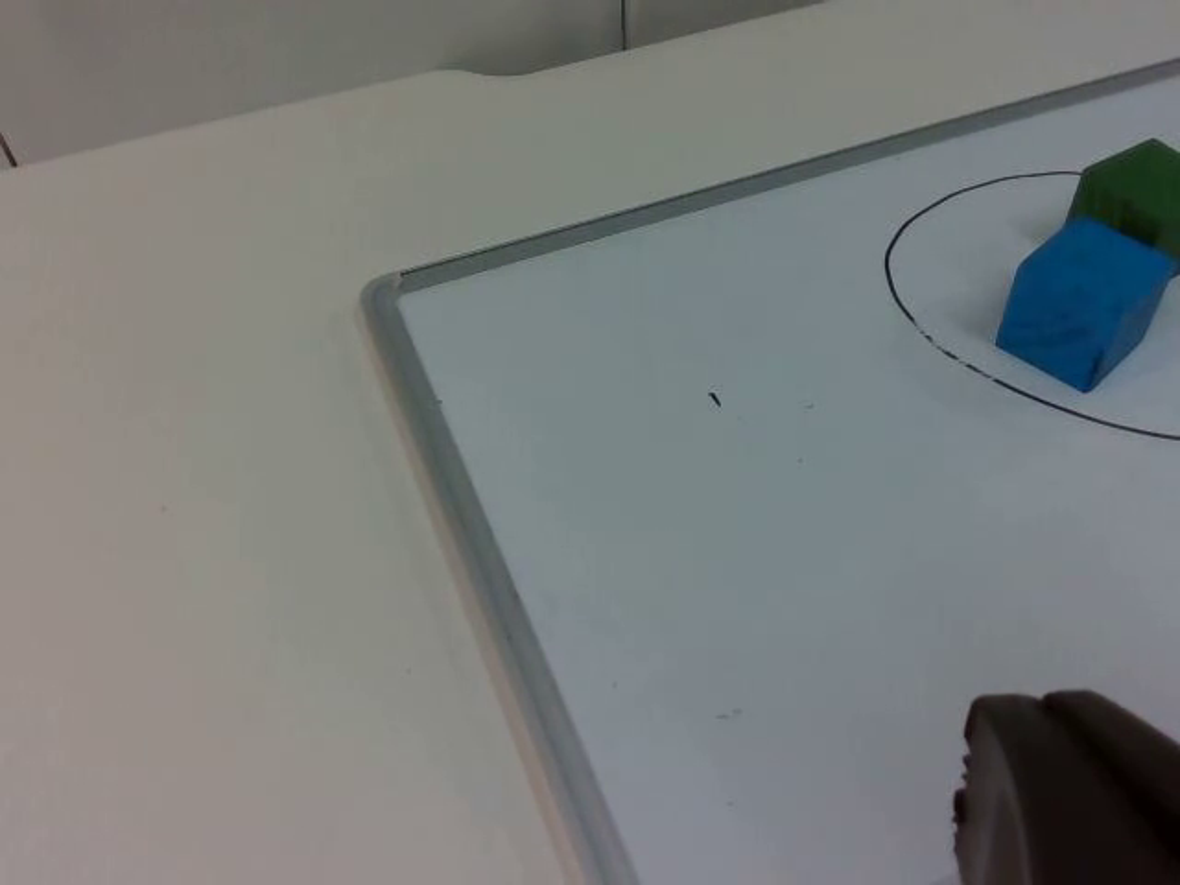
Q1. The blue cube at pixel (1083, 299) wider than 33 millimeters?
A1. Yes

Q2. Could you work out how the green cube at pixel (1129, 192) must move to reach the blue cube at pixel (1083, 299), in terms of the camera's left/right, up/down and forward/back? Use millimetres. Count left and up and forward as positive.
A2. 39, -56, -41

